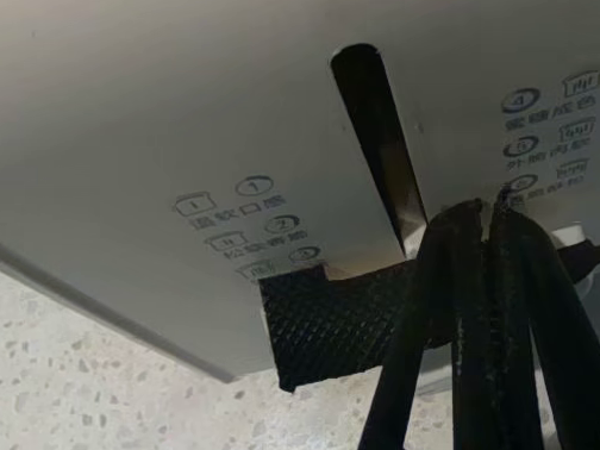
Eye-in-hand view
the spot at column 300, row 267 distance from lens:
13.9 cm
the spot at column 314, row 331 depth estimate:
14.4 cm
the spot at column 251, row 366 depth (from camera):
19.3 cm
measured depth of the spot at column 139, row 294:
13.6 cm
camera-nearest of the spot at column 237, row 347 and the spot at column 386, row 224:
the spot at column 386, row 224
the spot at column 376, row 220 depth from viewpoint:
12.5 cm
